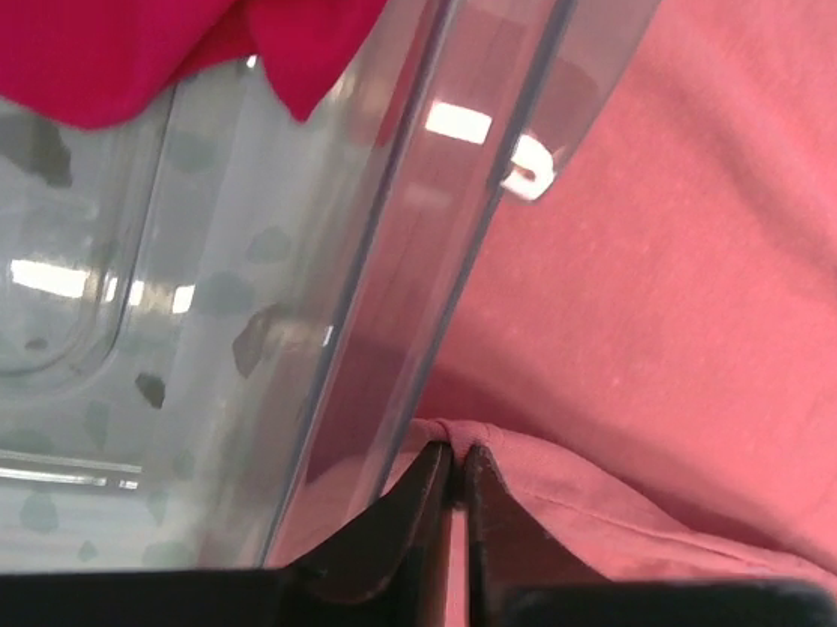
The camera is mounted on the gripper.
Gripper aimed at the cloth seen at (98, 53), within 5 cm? No
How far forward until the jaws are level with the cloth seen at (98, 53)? 6.0 cm
